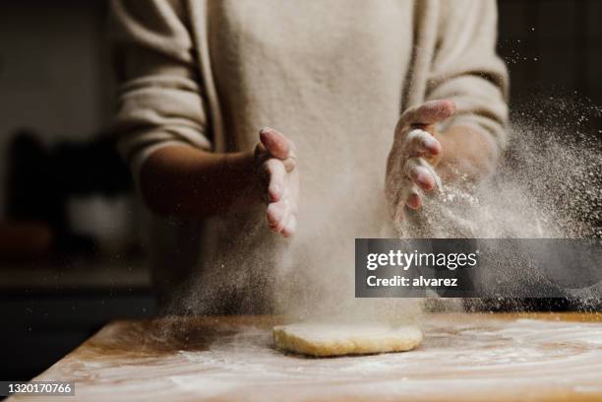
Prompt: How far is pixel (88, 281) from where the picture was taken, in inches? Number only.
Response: 55.2

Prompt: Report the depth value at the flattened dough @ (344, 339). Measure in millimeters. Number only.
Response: 1022

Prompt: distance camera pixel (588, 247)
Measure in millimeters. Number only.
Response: 1187

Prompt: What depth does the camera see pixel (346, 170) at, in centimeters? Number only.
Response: 124.1

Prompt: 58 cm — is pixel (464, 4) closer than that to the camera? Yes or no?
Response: no

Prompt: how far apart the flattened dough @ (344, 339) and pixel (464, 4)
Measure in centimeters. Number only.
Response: 45.9

